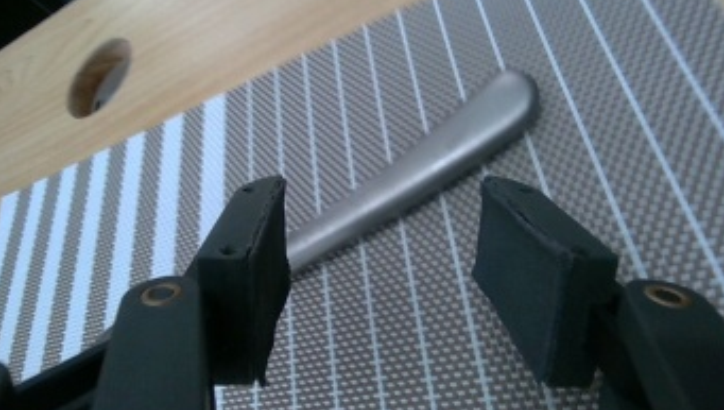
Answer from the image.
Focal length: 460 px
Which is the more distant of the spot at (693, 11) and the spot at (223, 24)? the spot at (223, 24)
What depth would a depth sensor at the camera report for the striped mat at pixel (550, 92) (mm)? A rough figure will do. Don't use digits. one hundred twenty-four millimetres
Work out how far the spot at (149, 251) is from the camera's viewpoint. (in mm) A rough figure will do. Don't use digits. one hundred seventy-one millimetres
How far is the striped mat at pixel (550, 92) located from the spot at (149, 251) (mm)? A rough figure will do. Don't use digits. one hundred forty-six millimetres
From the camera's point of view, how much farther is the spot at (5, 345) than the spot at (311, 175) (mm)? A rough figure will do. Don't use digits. forty-one millimetres
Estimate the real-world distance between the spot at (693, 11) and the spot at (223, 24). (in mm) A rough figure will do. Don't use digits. one hundred seventy-one millimetres
